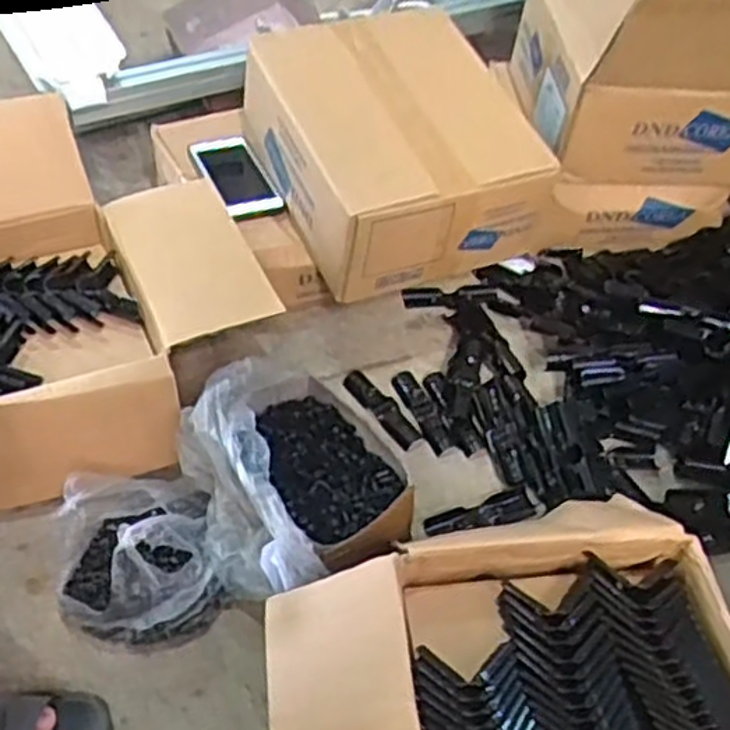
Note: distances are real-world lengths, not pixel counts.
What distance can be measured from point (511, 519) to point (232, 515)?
307 millimetres

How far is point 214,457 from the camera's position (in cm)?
88.2

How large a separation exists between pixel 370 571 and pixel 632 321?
51.5 centimetres

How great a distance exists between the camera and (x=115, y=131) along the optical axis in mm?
1406

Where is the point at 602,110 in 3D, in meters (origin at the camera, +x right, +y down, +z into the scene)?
(0.281, -0.296, 1.104)

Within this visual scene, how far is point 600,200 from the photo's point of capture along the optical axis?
1196mm

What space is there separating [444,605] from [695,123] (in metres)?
0.70

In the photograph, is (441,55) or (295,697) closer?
(295,697)

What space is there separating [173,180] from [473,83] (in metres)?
0.39

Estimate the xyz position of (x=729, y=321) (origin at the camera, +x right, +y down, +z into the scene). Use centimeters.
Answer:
(43.1, -4.8, 106.9)

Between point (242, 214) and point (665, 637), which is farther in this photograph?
point (242, 214)

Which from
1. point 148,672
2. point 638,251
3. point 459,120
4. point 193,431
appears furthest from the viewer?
point 638,251

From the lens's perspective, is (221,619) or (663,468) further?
(663,468)

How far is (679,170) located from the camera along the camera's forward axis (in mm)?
1184

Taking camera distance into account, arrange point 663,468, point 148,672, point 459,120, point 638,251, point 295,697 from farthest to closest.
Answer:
1. point 638,251
2. point 459,120
3. point 663,468
4. point 148,672
5. point 295,697

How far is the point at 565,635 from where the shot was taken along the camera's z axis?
74.3 centimetres

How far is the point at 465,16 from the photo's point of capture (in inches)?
60.65

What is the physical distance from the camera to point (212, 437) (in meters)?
0.88

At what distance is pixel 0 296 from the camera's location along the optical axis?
1.00m

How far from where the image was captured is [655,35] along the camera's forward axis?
1.03 m

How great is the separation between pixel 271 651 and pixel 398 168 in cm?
53.8

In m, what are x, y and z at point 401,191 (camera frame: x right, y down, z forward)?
(0.039, -0.184, 0.993)

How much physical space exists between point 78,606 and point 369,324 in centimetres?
52.9
